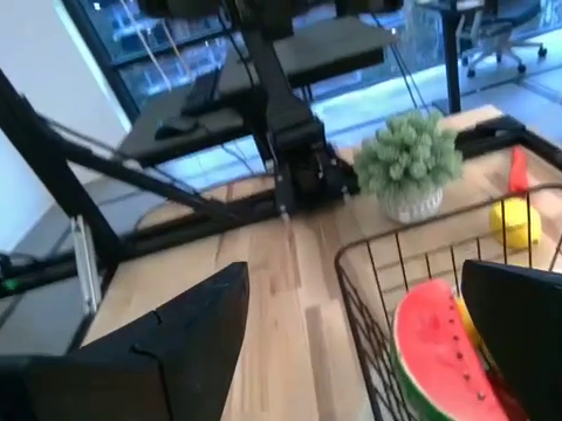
### In image terms, is the needed movement of the watermelon slice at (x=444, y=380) to the left or to the right to align it with the gripper?
left

### Can you tell me whether the gripper should move up or down in the image to get away from the watermelon slice?
up

### compared to the watermelon slice, is the small potted plant closer to or farther from the camera?
farther

### In terms of horizontal position, is the gripper to the right of the small potted plant?
nope

### On screen, is the small potted plant positioned down or up compared with the watermelon slice?
up

